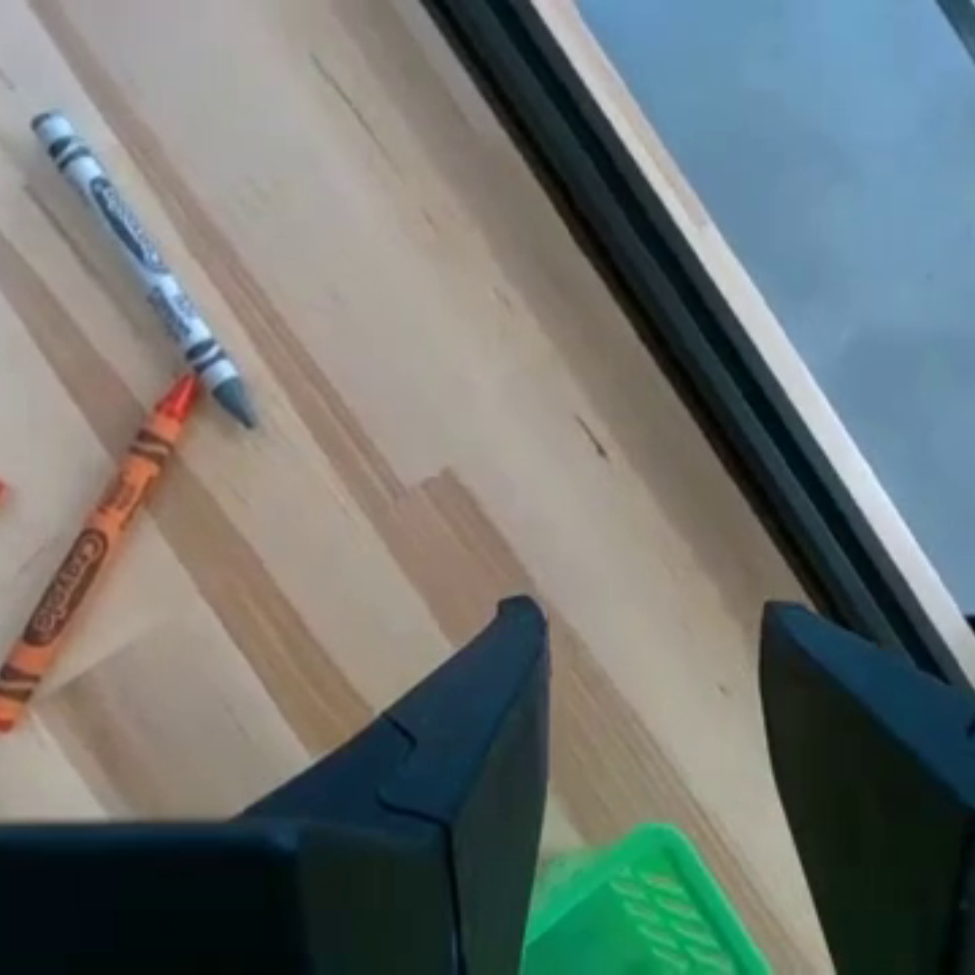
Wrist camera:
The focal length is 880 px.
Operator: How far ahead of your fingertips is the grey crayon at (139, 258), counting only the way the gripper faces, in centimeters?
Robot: 12.9 cm
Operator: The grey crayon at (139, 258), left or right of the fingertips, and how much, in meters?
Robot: Left 0.122 m
